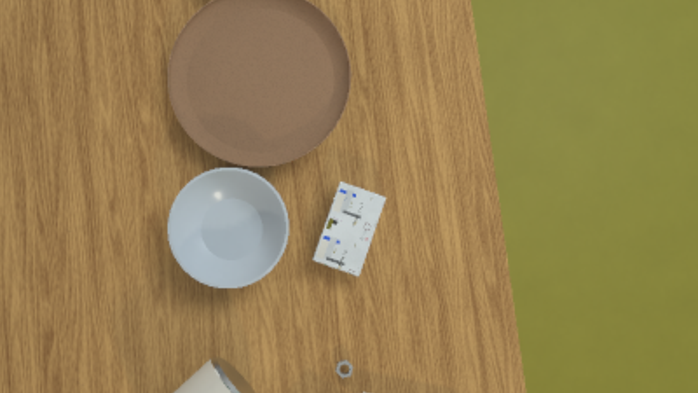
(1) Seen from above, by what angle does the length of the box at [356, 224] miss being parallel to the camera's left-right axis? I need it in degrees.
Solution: 71 deg.
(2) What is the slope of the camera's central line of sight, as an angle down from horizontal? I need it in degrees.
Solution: 83 deg.
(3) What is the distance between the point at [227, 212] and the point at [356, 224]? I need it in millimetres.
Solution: 138 millimeters.
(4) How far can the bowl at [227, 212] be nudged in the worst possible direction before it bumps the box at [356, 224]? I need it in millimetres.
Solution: 33 millimeters.
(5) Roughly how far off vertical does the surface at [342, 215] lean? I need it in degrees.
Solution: 90 deg.
